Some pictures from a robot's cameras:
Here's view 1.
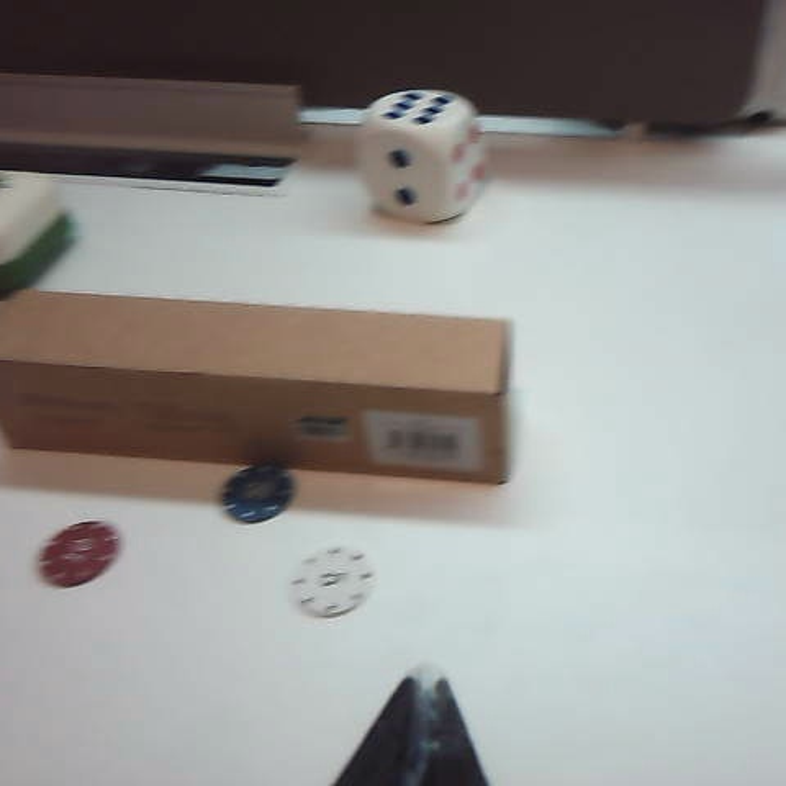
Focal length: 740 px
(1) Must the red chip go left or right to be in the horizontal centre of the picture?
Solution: right
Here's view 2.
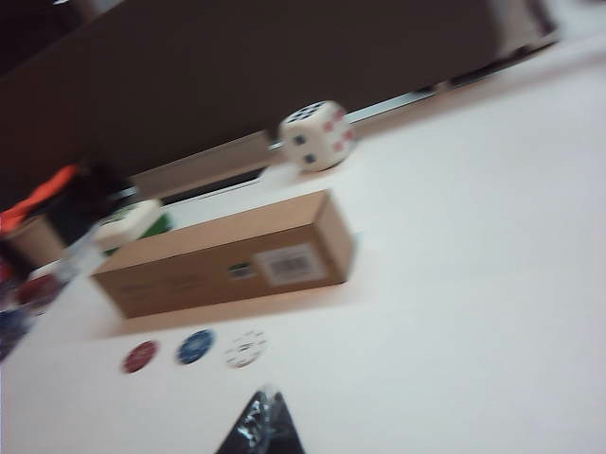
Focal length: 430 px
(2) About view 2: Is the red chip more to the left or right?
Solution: left
